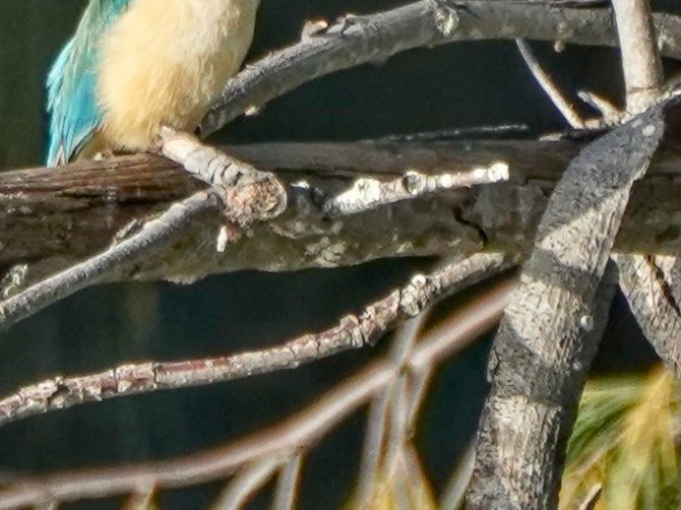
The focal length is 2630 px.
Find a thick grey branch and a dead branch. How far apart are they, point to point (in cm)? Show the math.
Thick grey branch: at (557, 321), depth ~ 101.9 cm
Dead branch: at (528, 25), depth ~ 126.5 cm
Gap in the image plane ~ 11.4 cm
Depth gap = 126.5 - 101.9 = 24.6 cm
Straight-line distance = sqrt(gap in the image plane**2 + depth gap**2) = sqrt(11.4**2 + 24.6**2) = 27.1 cm
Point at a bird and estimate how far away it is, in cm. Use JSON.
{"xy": [166, 8], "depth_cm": 124.9}
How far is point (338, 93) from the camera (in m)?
1.534
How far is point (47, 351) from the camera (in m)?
1.455
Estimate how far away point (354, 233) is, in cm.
105.1
